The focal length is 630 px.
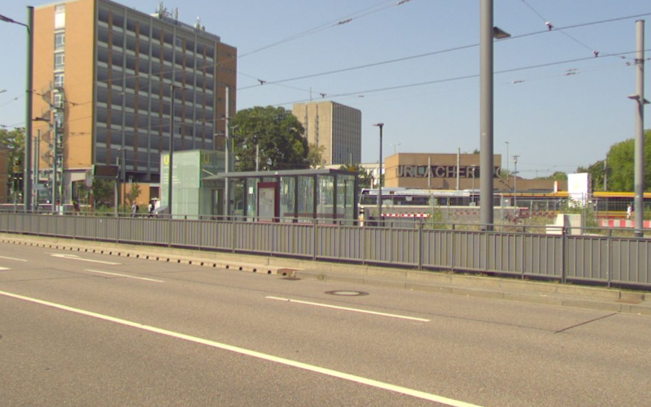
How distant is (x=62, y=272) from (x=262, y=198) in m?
17.5

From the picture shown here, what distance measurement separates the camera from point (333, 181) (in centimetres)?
2789

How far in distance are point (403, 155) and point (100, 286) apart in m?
66.7

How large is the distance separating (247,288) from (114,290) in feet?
7.62

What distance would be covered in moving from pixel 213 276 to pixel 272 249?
6.71 ft

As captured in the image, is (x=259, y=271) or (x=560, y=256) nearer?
(x=560, y=256)

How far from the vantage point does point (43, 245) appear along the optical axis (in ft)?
72.5

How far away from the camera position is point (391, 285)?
12.1 meters

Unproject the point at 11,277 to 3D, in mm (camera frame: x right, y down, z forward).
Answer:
(-6155, 1408, 12253)

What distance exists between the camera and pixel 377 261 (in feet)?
43.2

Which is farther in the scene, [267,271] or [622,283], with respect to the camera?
[267,271]

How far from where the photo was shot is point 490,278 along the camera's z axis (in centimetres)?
1136

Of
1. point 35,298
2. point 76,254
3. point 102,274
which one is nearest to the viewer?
point 35,298

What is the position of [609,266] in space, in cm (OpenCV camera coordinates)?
(452, 98, 1010)

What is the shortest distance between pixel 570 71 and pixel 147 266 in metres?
14.7

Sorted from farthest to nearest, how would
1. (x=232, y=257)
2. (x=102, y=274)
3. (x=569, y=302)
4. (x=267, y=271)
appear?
1. (x=232, y=257)
2. (x=267, y=271)
3. (x=102, y=274)
4. (x=569, y=302)

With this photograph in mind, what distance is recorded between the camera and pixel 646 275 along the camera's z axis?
9.76m

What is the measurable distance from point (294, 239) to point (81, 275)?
4.71m

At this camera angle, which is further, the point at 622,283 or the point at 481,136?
the point at 481,136

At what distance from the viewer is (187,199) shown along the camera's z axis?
35.6 metres

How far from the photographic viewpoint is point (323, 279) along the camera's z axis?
522 inches

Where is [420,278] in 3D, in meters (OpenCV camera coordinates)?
(1.84, 1.42, 12.29)

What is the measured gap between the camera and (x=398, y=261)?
41.8 feet
